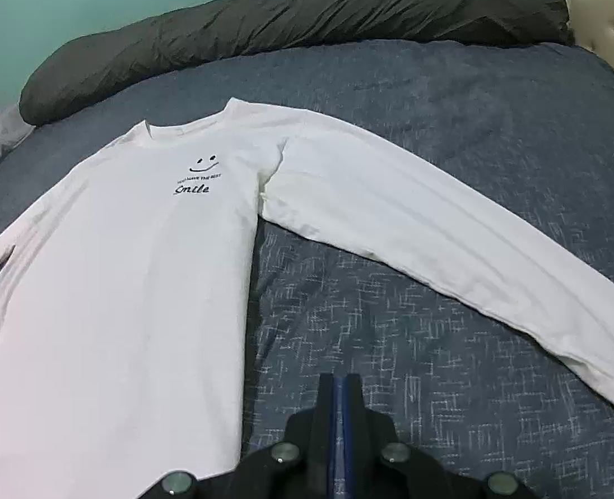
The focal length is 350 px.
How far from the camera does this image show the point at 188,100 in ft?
2.221

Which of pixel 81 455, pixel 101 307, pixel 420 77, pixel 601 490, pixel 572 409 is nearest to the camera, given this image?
pixel 601 490

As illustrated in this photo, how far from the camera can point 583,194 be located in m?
0.308

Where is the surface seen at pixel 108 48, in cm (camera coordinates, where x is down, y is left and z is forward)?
(-65.6, 63.6, 82.9)

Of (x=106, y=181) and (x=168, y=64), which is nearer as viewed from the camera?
(x=106, y=181)

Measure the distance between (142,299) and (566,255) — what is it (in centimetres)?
39.7

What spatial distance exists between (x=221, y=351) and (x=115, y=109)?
2.742 ft

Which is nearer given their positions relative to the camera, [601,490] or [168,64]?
[601,490]

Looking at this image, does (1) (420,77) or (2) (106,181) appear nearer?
(2) (106,181)

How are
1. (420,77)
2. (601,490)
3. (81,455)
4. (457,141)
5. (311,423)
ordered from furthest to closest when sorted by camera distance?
(420,77)
(457,141)
(81,455)
(601,490)
(311,423)

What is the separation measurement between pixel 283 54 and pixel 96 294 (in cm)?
74.4

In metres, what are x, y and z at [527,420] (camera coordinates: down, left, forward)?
(0.106, -0.141, 0.169)

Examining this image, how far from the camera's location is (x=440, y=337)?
0.751 feet

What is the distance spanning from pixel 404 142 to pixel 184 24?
0.803 meters

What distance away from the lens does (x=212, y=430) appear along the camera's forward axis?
0.683 ft

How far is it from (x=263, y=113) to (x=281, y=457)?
1.742 feet

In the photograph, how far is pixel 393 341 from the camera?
0.236 meters

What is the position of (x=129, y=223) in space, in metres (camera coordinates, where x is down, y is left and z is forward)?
(-0.037, 0.223, 0.394)

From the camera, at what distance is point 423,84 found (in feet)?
1.818

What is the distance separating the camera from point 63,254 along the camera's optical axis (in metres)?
0.387

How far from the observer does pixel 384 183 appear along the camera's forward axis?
0.353 m

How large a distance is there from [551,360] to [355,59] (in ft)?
2.357

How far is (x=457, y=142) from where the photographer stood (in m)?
0.409
